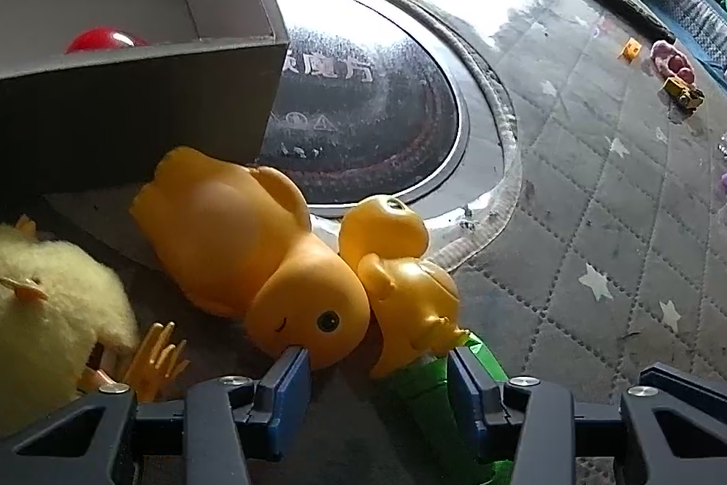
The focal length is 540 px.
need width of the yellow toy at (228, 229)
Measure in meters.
Approximately 0.052 m.
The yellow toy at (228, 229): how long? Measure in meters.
It's about 0.090 m long.
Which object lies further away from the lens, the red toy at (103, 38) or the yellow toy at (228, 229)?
The red toy is farther.
